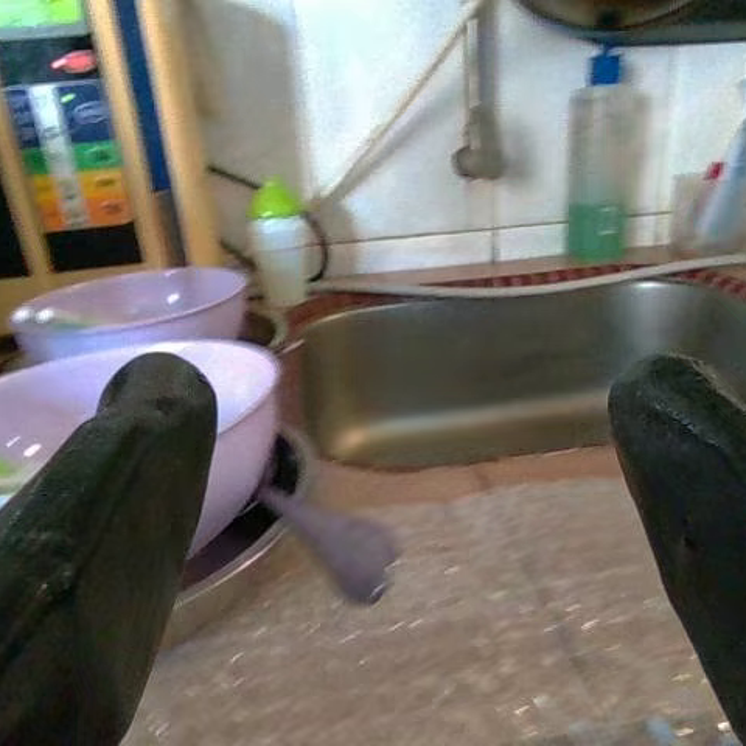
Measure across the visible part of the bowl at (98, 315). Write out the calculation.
Real size ≈ 13.1 cm
Opposite edges: (11, 326), (244, 297)
Size in the image = √((244 − 11)² + (326 − 297)²) = 235 px
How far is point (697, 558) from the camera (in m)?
0.08
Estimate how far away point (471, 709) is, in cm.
17.6
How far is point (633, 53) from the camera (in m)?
0.63
